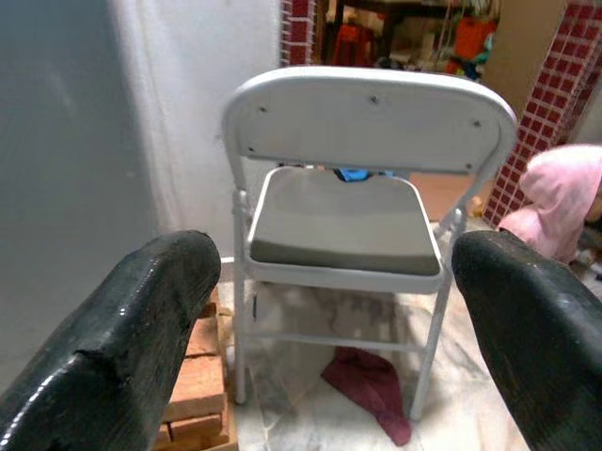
### Estimate the distance from the camera to the spot at [157, 114]. Reply in plain English.
The depth at the spot at [157, 114] is 90.8 cm.

### Estimate the distance from the camera to the spot at [500, 129]. Reply in plain English.
The depth at the spot at [500, 129] is 52.9 cm.

### Estimate the distance from the camera to the spot at [534, 390]. Reply in plain English.
The depth at the spot at [534, 390] is 6.8 cm.

